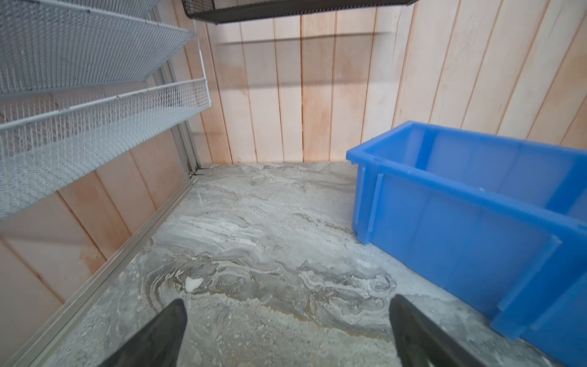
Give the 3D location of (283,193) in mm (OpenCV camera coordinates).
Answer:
(-9, 10, 380)

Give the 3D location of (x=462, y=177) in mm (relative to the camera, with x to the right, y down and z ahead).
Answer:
(232, -12, 273)

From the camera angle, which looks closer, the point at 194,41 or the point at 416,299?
the point at 416,299

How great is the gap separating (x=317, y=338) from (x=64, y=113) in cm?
26.6

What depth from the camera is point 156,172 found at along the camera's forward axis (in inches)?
17.36

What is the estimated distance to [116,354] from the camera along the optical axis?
6.3cm

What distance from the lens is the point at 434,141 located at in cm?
28.3

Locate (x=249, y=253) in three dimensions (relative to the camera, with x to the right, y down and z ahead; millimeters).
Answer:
(-51, 81, 268)

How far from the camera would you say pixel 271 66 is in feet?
1.407

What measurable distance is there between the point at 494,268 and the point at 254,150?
0.463 m

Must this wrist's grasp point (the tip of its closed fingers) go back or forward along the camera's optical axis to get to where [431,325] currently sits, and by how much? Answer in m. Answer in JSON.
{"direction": "back", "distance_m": 0.022}

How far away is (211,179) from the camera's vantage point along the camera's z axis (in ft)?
1.439

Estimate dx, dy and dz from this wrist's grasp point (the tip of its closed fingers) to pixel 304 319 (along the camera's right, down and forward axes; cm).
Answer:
(1.7, 6.8, 10.3)

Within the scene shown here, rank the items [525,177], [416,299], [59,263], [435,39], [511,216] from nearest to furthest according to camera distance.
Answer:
[511,216], [416,299], [525,177], [59,263], [435,39]

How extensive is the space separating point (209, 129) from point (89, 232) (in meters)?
0.299

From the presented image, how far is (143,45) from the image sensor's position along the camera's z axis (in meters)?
0.276

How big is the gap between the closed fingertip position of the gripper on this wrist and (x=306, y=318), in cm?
12.6

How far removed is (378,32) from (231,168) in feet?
1.288

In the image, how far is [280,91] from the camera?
45.2cm

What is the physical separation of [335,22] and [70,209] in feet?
1.697

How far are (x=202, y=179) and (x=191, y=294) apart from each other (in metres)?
0.260

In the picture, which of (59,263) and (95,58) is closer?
(95,58)

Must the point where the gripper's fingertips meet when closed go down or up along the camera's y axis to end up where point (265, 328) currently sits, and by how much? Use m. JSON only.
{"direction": "down", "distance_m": 0.073}

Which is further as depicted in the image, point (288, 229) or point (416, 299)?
point (288, 229)

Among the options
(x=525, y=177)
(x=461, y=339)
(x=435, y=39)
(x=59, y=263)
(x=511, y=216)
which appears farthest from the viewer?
(x=435, y=39)

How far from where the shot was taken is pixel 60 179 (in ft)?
0.518

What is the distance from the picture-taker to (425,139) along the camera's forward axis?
29.1 centimetres
